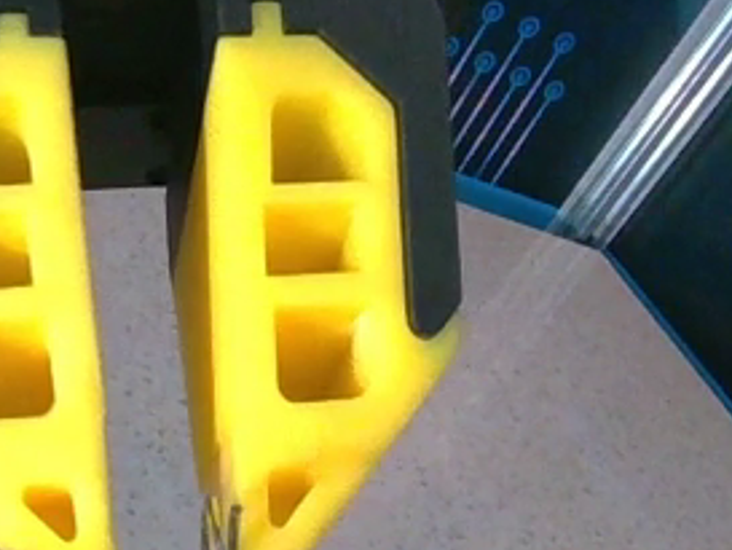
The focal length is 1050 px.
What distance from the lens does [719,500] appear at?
0.66 meters

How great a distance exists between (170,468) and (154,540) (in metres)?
0.04

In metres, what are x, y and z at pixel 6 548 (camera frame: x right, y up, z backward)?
(-0.035, -0.027, -0.100)

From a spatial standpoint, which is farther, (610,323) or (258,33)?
(610,323)

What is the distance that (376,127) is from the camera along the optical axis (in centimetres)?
11.6

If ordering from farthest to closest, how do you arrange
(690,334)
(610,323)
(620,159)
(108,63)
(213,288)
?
(620,159) → (690,334) → (610,323) → (108,63) → (213,288)

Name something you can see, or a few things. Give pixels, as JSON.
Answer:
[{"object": "thin wire ring", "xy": [221, 537]}]

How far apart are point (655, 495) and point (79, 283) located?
0.56 meters

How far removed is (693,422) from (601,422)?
103 mm

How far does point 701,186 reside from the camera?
90.9cm

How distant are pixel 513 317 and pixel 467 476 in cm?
20.3

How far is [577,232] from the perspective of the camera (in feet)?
3.22

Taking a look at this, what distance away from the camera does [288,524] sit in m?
0.11

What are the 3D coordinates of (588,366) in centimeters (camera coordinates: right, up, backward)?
(14.2, -5.9, -71.6)

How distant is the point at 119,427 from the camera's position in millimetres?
423

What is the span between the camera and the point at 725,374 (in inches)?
33.16

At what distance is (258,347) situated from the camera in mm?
108

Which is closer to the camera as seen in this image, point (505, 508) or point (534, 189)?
point (505, 508)
